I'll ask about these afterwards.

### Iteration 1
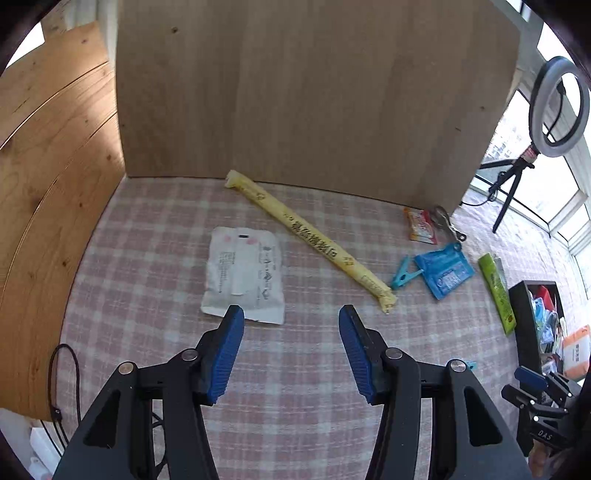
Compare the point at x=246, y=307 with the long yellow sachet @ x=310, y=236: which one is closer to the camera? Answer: The point at x=246, y=307.

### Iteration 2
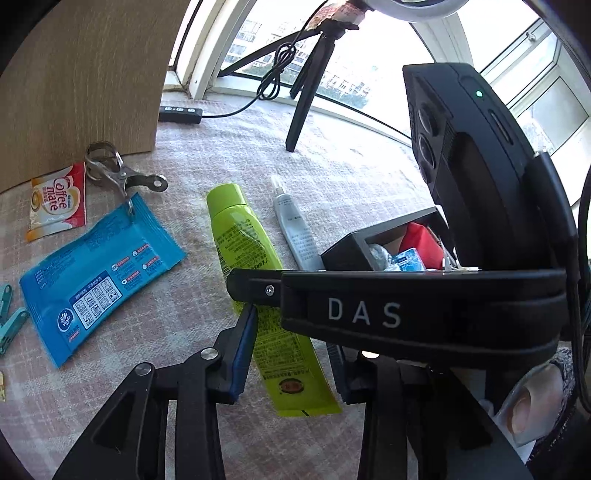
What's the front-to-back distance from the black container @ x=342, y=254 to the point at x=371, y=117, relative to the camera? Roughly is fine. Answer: 381 mm.
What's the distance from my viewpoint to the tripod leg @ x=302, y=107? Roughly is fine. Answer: 233 mm.
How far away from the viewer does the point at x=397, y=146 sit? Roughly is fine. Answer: 607 mm.
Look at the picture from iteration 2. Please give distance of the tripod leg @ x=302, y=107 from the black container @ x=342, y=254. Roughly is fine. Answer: 183 mm.
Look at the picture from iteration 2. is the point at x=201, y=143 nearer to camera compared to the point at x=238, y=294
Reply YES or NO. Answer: NO.

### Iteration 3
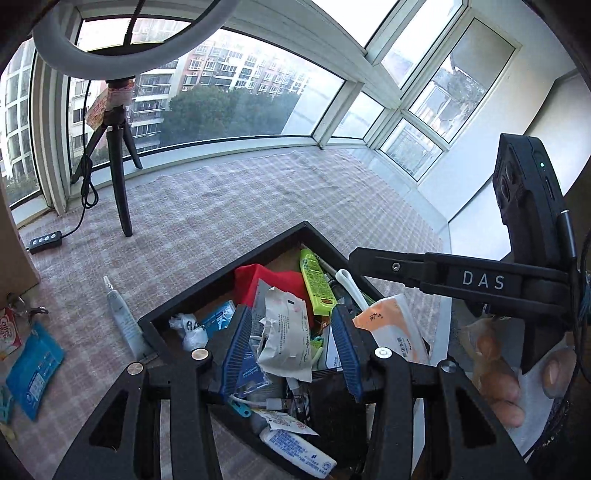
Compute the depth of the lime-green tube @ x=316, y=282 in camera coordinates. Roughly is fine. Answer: 325 mm.
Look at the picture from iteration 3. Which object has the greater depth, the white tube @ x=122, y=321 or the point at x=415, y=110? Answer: The point at x=415, y=110.
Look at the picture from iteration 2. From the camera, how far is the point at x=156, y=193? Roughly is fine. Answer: 152 mm.
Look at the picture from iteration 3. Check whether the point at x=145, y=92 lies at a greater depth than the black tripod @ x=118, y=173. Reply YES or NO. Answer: YES.
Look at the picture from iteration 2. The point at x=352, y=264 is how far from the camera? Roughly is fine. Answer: 182 mm.
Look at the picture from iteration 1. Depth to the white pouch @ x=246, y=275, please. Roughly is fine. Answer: 206 mm.
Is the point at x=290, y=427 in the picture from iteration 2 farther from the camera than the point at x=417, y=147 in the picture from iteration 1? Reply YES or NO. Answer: NO.
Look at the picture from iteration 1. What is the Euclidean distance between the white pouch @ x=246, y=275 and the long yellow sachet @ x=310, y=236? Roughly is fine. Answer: 79 mm.
